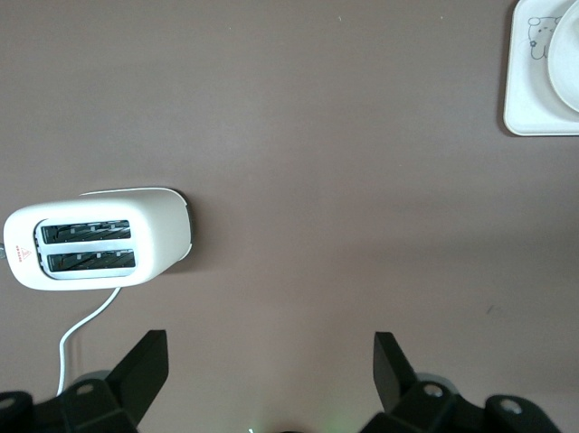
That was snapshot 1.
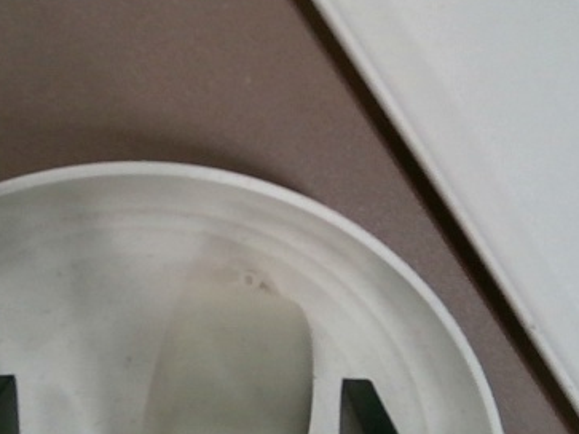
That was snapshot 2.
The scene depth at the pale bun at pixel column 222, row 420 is 13.5 centimetres.
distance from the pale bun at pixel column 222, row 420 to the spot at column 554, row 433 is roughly 11.6 centimetres
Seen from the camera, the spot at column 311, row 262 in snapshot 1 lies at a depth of 63.8 centimetres.
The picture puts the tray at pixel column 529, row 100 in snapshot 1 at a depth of 56.8 centimetres.
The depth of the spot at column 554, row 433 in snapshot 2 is 20.0 centimetres.
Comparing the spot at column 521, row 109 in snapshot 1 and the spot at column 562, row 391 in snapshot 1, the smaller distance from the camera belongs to the spot at column 521, row 109 in snapshot 1.
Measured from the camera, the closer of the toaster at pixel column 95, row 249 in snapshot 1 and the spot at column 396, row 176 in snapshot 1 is the toaster at pixel column 95, row 249 in snapshot 1.
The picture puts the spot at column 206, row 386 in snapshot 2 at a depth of 13.8 centimetres.
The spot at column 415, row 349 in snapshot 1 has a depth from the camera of 65.8 centimetres.
